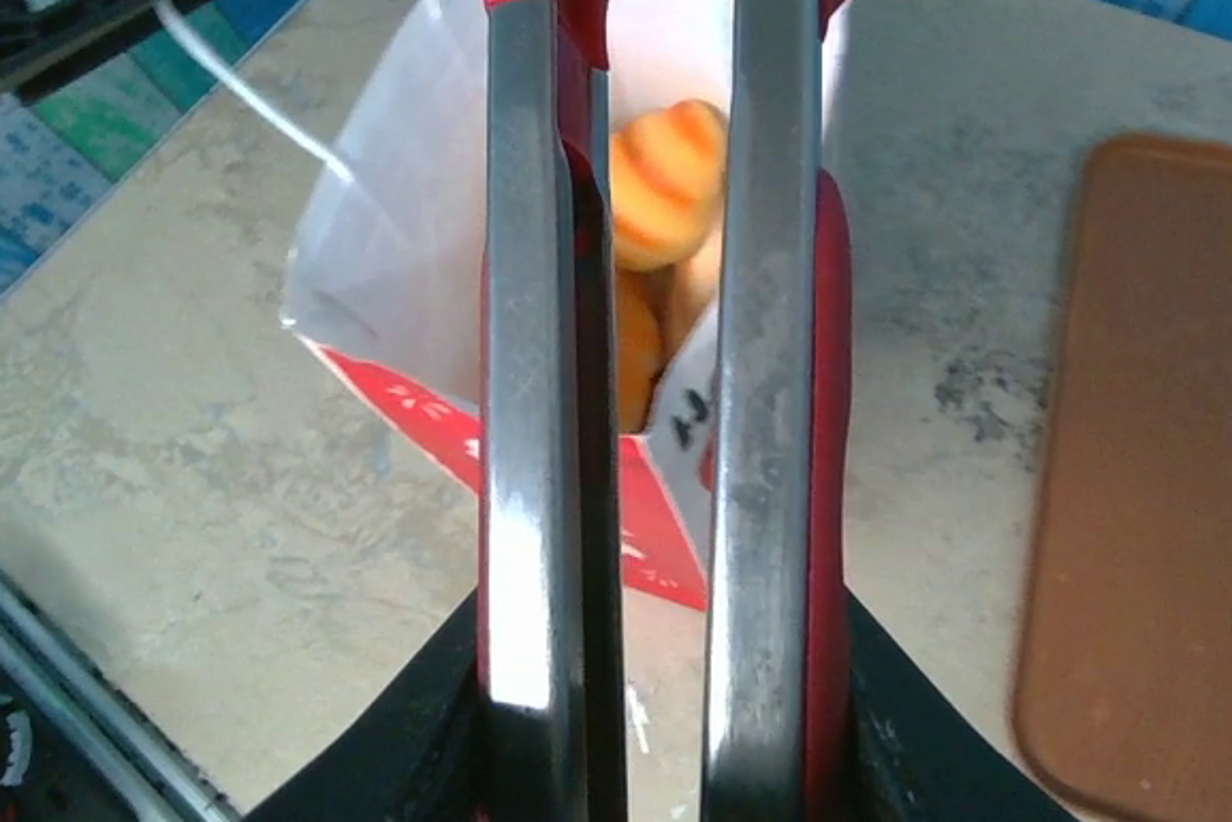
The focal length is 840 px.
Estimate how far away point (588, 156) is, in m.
0.08
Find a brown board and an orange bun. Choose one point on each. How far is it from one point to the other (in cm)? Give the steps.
Brown board: pixel (1173, 647), depth: about 39.2 cm
Orange bun: pixel (671, 150), depth: about 36.7 cm
Gap in the image plane: about 33.1 cm
Depth gap = 39.2 - 36.7 = 2.5 cm
Straight-line distance = sqrt(gap in the image plane^2 + depth gap^2) = sqrt(33.1^2 + 2.5^2) = 33.2 cm
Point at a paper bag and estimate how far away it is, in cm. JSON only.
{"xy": [381, 285], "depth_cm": 27.9}
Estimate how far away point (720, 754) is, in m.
0.07
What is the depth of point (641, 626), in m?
0.43
